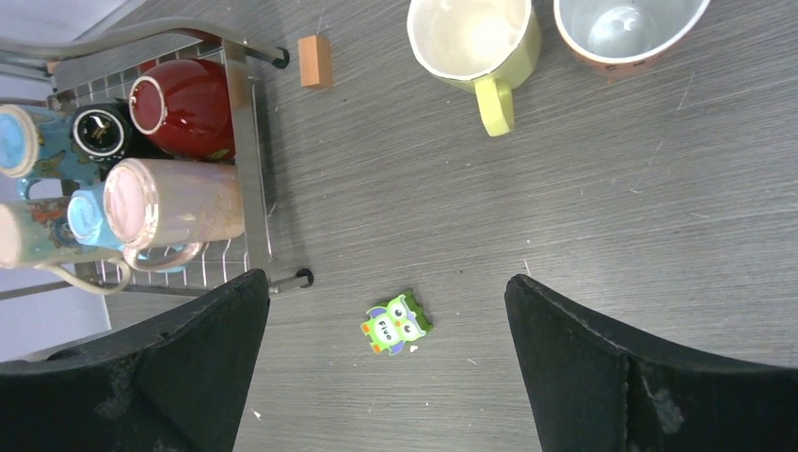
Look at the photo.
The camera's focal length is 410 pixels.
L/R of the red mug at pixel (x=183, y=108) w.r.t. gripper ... left
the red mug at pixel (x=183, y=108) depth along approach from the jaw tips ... 0.27 meters
